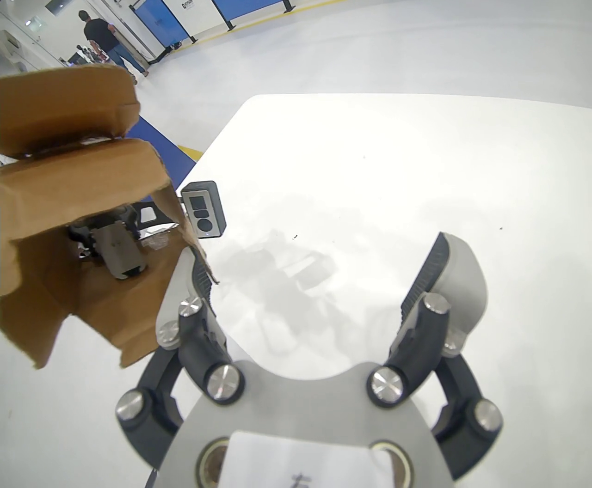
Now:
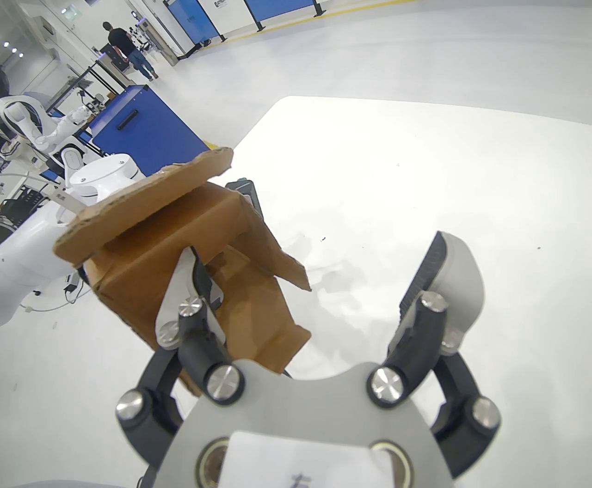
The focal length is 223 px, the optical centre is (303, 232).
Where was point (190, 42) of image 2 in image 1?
[160, 45]
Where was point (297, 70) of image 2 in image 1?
[270, 68]
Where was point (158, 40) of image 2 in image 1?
[127, 46]
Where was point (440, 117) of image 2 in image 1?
[404, 105]
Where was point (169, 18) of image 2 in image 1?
[137, 22]
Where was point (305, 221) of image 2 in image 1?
[278, 219]
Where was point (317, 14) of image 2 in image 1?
[287, 10]
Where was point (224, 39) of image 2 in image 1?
[194, 41]
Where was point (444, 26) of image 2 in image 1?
[411, 16]
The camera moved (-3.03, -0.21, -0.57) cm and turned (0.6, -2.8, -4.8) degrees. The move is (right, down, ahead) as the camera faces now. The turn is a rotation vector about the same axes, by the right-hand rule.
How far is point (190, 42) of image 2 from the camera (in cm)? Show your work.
Match in image 1: (160, 45)
Lens distortion: too large to triangulate
Depth ~ 500.2 cm
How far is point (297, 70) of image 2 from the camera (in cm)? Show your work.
Match in image 1: (270, 68)
Lens distortion: small
With the camera's turn undone = (270, 68) rotated by (-0.6, 2.8, 4.8) degrees = (295, 71)
Disparity in x = 295 - 297 = -2 px, too small to triangulate
Depth ~ 243.8 cm
